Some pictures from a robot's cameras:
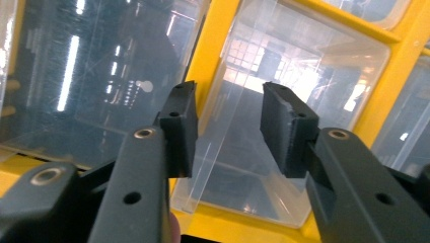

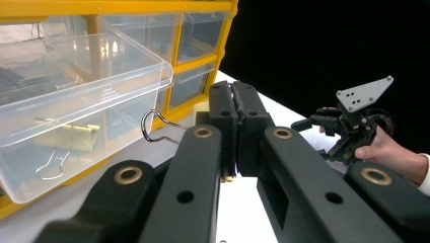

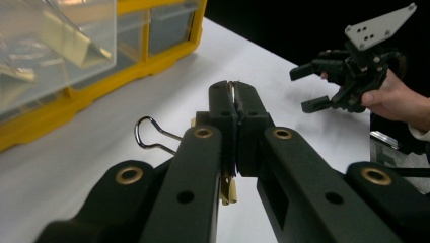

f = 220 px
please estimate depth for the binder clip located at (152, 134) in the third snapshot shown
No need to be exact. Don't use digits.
twenty-eight centimetres

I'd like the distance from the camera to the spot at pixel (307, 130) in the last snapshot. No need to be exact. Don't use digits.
thirty-seven centimetres

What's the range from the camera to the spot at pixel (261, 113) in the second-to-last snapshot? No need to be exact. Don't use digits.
nine centimetres

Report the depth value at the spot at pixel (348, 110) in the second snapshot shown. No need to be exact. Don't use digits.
thirty-six centimetres

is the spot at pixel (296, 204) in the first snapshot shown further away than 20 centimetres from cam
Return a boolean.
false

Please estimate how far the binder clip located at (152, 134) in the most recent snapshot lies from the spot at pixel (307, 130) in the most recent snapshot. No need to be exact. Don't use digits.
twenty-five centimetres

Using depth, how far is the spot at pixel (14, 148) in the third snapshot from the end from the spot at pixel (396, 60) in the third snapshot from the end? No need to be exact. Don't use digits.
twenty centimetres

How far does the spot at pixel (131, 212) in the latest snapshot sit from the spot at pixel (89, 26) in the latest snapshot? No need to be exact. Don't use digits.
thirteen centimetres

